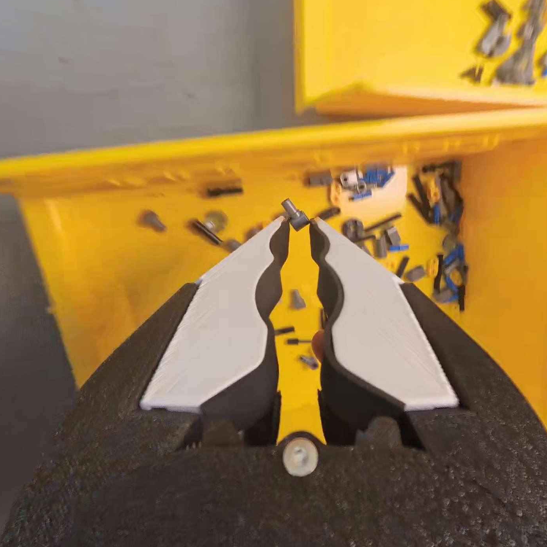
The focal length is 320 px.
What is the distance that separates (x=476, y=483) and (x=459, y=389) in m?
0.019

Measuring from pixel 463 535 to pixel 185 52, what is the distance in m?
0.246

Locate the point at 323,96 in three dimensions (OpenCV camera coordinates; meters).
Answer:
(0.024, -0.086, 0.146)

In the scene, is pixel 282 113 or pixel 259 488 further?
pixel 282 113

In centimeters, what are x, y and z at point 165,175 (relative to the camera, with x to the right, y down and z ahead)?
(-4.8, -4.5, 14.7)

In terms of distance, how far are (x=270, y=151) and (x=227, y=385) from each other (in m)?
0.095

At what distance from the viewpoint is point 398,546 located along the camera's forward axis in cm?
4.4

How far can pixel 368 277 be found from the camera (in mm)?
96

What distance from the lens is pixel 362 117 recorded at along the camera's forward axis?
0.216 m

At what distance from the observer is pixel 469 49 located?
0.671 ft

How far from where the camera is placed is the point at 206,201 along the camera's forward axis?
219 millimetres

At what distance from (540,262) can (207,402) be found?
0.717 ft

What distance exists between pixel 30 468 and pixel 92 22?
0.306 metres

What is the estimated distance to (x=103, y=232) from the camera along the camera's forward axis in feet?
0.692

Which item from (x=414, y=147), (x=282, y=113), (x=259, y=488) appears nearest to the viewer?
(x=259, y=488)

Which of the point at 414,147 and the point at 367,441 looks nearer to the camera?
the point at 367,441

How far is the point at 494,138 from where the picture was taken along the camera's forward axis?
0.493 ft

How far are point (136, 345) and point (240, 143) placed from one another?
0.261 feet

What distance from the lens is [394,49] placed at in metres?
0.200

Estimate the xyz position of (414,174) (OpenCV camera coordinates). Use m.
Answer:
(0.107, -0.076, 0.227)

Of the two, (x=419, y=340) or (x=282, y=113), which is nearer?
(x=419, y=340)

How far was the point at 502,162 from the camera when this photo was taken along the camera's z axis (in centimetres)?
19.3

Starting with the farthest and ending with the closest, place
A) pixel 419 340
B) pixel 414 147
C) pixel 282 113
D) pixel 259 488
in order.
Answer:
pixel 282 113
pixel 414 147
pixel 419 340
pixel 259 488
